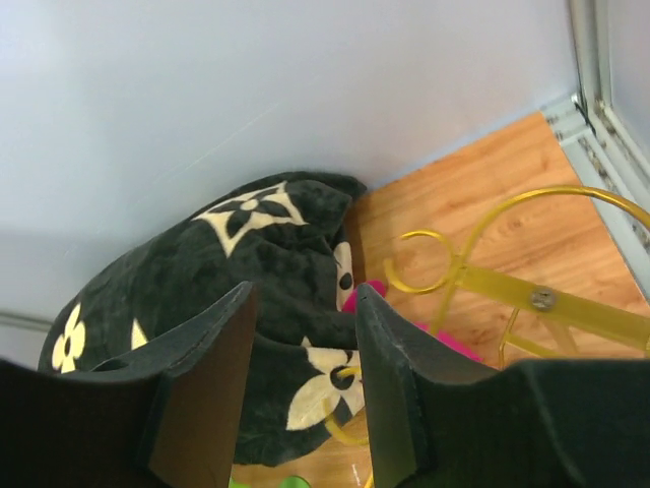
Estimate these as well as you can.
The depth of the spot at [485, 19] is 0.444 m.
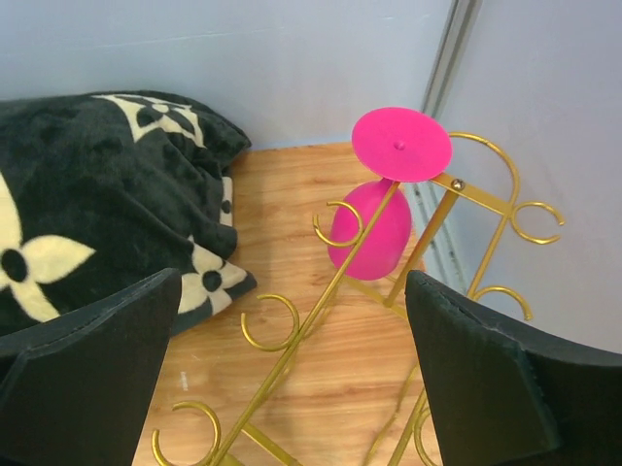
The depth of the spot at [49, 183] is 0.399 m.
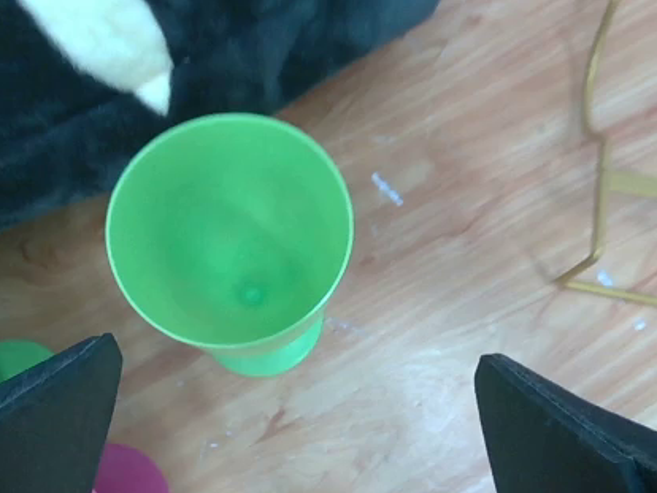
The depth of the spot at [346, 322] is 0.367 m.
